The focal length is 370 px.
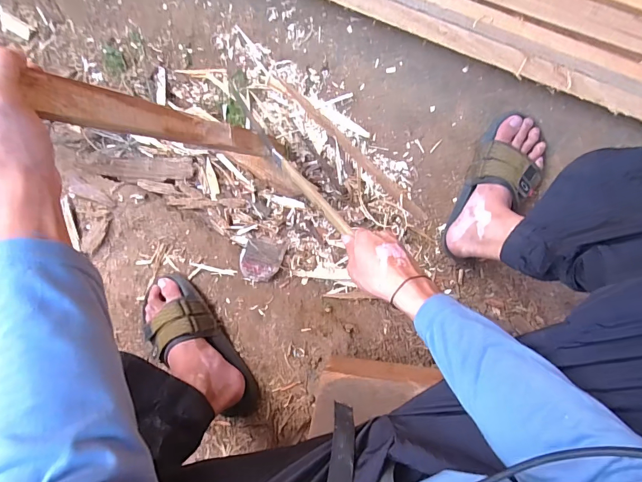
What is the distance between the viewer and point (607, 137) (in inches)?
22.84

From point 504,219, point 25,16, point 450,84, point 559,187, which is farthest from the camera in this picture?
point 25,16

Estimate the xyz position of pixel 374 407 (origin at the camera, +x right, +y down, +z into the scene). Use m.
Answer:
(0.078, 0.236, 0.529)

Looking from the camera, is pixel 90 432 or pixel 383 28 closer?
pixel 90 432

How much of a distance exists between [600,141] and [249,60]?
63.0 centimetres

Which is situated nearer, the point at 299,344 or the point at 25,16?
the point at 299,344

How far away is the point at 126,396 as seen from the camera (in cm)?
32.5

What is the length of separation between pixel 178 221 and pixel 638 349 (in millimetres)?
677

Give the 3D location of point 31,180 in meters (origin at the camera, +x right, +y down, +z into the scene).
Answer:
(-0.228, -0.048, 0.316)

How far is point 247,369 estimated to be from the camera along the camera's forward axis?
26.00 inches

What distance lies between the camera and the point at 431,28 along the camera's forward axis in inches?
20.37

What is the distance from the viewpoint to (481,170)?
0.596 meters

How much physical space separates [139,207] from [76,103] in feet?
1.204

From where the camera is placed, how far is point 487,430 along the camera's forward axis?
0.336m

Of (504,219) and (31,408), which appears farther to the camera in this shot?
(504,219)

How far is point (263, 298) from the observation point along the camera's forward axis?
680 millimetres

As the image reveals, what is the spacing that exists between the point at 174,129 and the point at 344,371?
1.313ft

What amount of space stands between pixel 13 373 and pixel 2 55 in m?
0.228

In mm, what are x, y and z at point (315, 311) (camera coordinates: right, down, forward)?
(-7, 128, 684)

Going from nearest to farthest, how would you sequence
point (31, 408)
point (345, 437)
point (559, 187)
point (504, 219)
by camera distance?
point (31, 408)
point (345, 437)
point (559, 187)
point (504, 219)

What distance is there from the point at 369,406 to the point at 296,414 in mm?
176

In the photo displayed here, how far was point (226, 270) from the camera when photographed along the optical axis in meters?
0.693

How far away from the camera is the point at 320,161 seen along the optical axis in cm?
72.8
